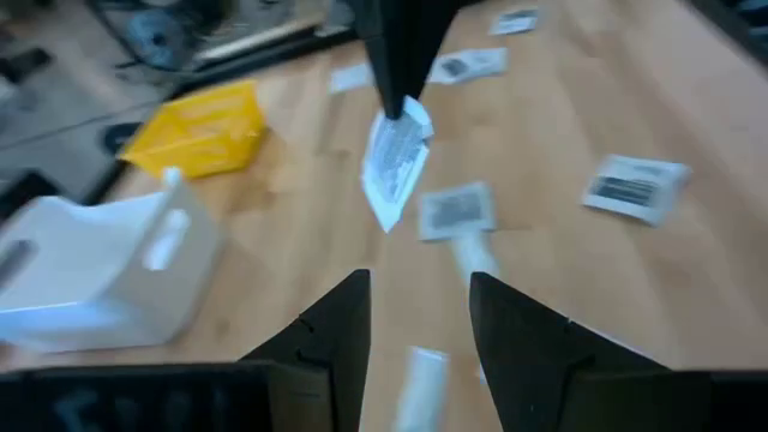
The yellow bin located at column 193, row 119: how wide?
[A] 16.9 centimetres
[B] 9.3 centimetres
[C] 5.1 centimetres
A
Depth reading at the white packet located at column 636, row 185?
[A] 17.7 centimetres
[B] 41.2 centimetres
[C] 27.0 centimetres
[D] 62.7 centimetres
C
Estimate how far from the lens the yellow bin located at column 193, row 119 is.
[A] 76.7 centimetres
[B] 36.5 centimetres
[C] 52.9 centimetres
C
